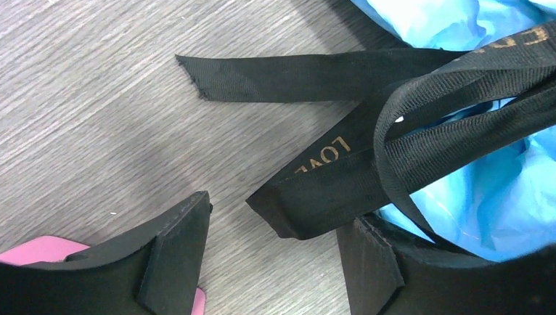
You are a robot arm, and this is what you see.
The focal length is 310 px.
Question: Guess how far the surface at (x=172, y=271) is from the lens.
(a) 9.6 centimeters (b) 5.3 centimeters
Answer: (a) 9.6 centimeters

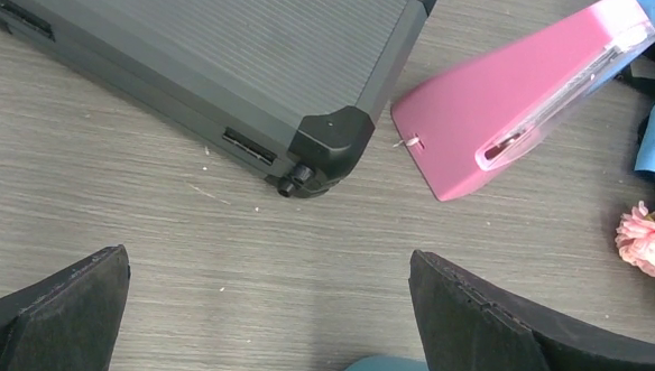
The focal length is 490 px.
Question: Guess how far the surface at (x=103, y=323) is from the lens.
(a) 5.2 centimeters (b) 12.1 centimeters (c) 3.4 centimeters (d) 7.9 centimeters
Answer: (b) 12.1 centimeters

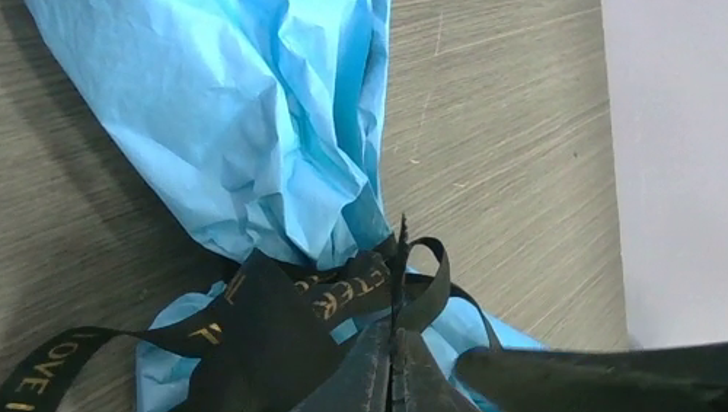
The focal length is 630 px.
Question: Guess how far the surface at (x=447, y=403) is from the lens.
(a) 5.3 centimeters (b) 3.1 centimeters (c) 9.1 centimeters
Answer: (c) 9.1 centimeters

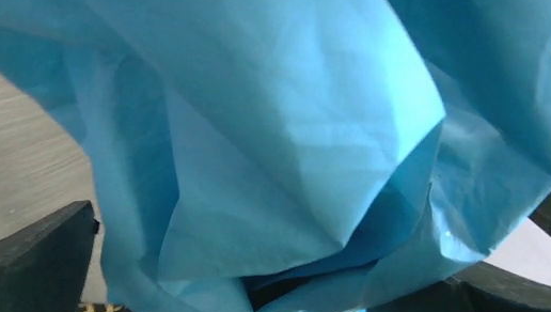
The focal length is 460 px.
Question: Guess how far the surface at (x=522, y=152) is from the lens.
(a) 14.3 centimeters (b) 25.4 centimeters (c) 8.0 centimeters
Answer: (c) 8.0 centimeters

